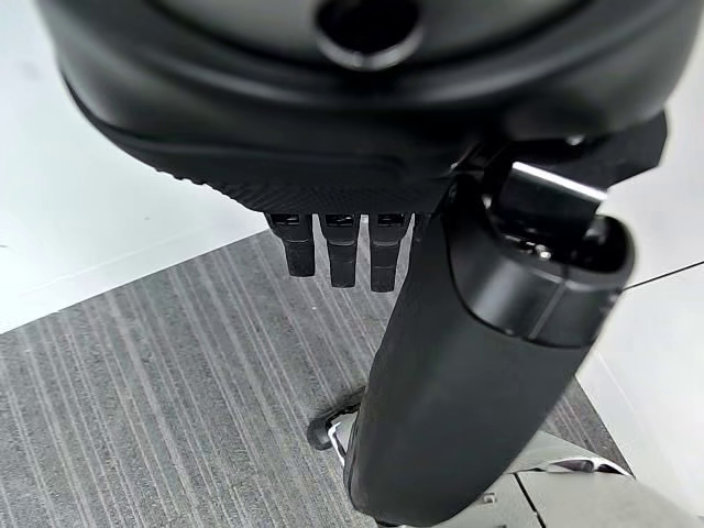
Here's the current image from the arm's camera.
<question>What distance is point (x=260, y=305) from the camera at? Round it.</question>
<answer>58 cm</answer>
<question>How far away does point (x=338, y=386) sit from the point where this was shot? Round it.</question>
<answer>57 cm</answer>
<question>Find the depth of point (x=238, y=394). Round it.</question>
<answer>54 cm</answer>
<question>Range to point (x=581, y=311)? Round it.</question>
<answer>6 cm</answer>
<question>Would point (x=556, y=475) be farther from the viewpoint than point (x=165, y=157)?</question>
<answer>yep</answer>
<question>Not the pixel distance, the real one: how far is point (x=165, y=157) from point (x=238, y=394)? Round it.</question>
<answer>55 cm</answer>
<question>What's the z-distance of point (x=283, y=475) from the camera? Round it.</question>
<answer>53 cm</answer>
